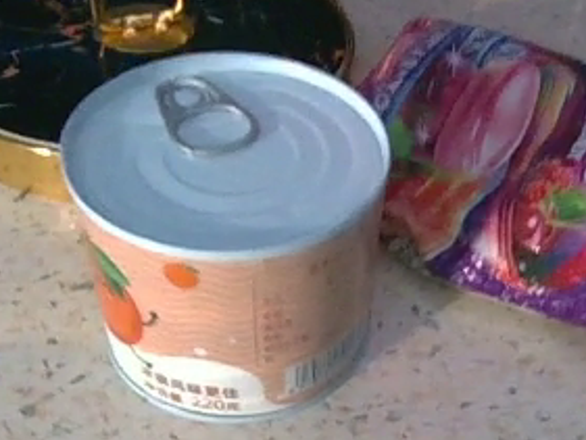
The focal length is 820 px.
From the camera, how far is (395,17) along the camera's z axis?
373mm

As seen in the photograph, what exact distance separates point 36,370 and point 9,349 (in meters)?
0.01

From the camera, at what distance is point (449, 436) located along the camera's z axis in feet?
0.68

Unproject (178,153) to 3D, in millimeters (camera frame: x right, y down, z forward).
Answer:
(-26, -15, 199)

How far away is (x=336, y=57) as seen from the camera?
0.31 metres

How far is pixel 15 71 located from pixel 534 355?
0.20m

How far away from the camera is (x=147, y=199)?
18.6 centimetres

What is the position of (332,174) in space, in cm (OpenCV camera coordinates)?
(1.0, -1.1, 19.4)

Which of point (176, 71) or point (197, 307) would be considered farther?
point (176, 71)

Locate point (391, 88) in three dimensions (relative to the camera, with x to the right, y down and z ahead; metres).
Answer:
(0.035, -0.046, 0.291)

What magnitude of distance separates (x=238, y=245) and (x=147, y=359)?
0.156 ft

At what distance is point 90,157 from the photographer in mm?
196

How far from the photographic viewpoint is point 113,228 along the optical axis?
179 mm

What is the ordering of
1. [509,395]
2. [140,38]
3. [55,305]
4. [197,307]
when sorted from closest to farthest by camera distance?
[197,307], [509,395], [55,305], [140,38]

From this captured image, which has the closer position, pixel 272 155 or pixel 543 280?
pixel 272 155

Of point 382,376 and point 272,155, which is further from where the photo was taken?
point 382,376

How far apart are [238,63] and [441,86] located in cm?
9.2

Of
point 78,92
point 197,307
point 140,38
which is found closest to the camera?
point 197,307

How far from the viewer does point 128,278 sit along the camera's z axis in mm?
186

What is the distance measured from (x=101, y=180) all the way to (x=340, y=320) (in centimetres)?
6.4

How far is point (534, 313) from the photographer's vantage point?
9.46 inches

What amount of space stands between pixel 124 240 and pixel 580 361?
0.13 m

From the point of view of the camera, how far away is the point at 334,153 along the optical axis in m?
0.20
